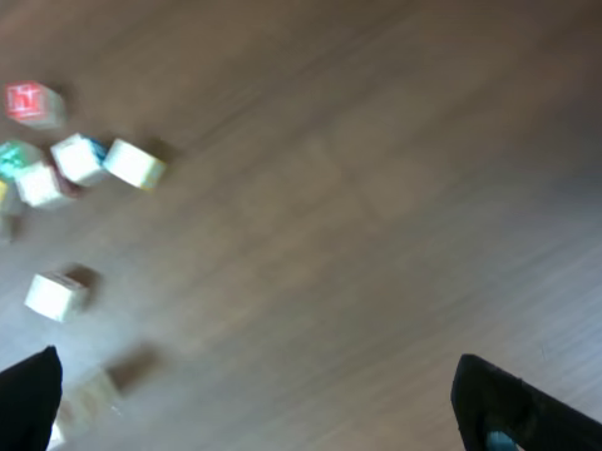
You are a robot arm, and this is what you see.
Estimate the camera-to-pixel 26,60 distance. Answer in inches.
14.6 inches
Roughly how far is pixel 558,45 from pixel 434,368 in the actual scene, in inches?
11.5 inches
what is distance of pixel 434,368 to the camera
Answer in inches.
14.0 inches
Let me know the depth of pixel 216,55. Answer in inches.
14.5 inches
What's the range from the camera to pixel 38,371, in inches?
3.1 inches
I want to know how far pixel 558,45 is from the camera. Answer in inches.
14.4 inches
